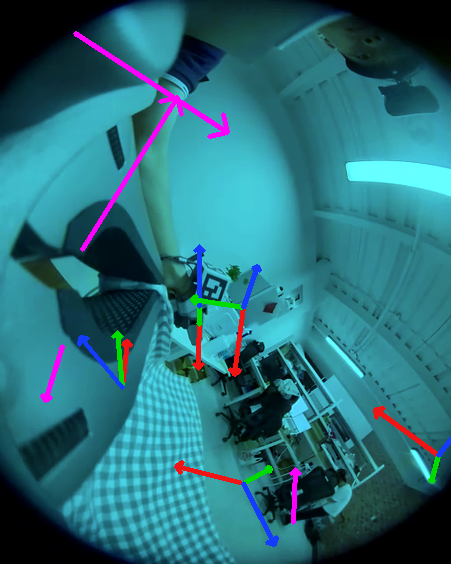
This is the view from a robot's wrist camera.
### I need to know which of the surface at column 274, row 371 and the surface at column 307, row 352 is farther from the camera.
the surface at column 307, row 352

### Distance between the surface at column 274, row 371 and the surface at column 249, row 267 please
2.49 metres

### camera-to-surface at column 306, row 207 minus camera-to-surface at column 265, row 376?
-1.01 metres

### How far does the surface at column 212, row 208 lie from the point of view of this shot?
1.34 metres

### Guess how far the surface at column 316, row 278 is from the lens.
2.08 metres

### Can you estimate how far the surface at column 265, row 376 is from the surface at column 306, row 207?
3.41 metres

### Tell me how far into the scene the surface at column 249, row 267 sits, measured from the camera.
1.84 metres

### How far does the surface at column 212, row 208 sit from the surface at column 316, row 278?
2.03 metres

